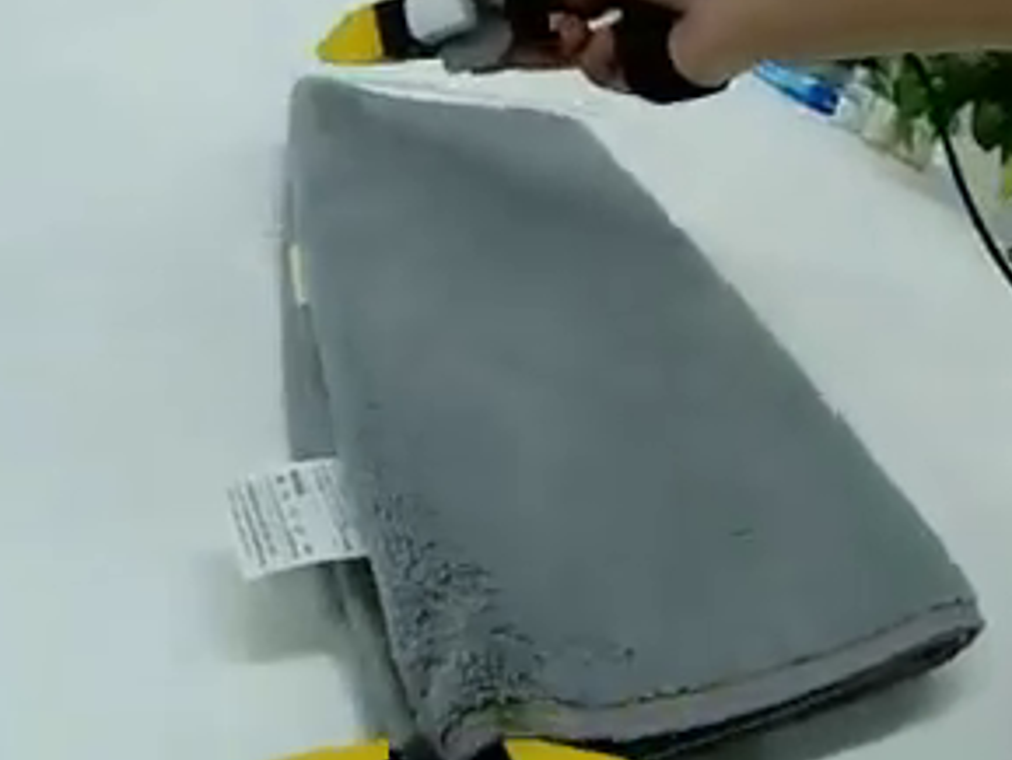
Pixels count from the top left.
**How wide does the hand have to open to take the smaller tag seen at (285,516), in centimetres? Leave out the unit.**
2.7

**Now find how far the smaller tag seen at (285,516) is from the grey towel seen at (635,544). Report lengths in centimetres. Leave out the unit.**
7.6

